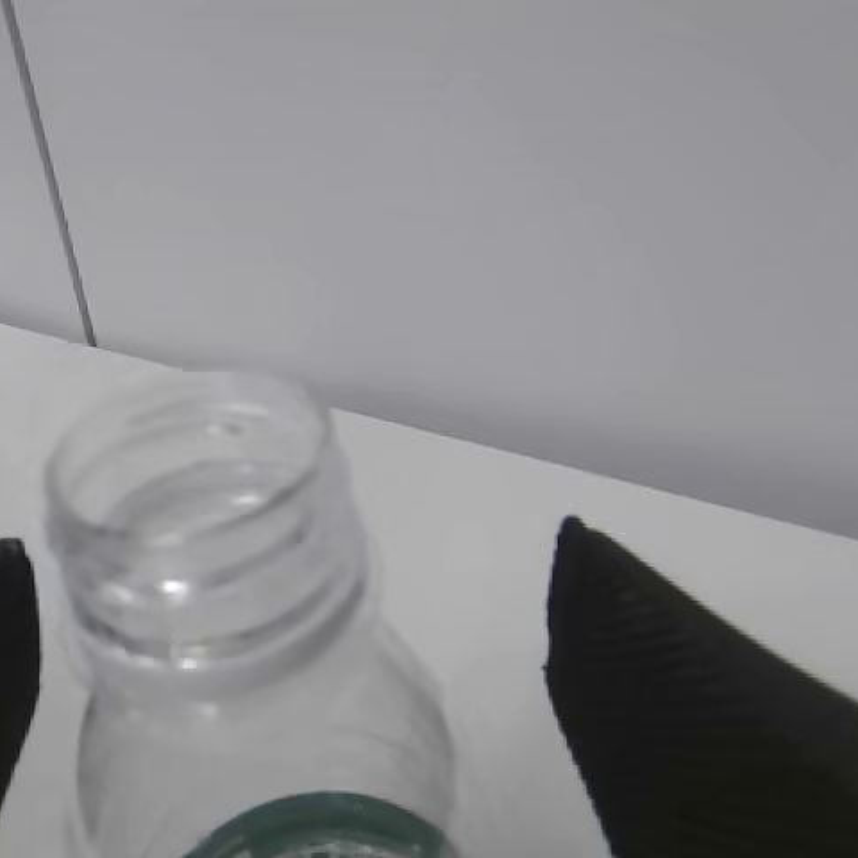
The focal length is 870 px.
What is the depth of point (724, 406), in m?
0.34
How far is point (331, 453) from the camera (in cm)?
38.4
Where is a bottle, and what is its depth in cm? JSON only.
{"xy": [263, 723], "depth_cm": 26.7}
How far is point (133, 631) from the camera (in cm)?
30.5
